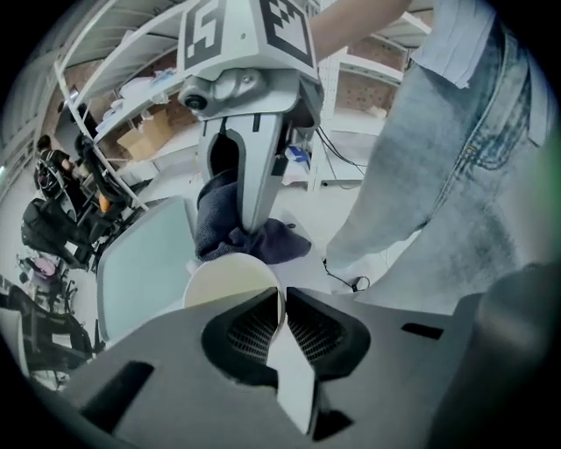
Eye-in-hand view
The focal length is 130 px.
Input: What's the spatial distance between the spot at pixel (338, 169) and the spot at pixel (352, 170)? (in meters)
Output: They're about 0.151 m apart.
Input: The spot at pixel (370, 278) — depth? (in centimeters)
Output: 80.3 cm or so.
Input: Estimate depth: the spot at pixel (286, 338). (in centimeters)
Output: Maybe 13.1 cm.
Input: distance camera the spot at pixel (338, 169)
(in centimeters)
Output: Around 115.8 cm.
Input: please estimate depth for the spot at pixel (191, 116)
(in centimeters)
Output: That's 99.7 cm.
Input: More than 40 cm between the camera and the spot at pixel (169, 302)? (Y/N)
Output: N
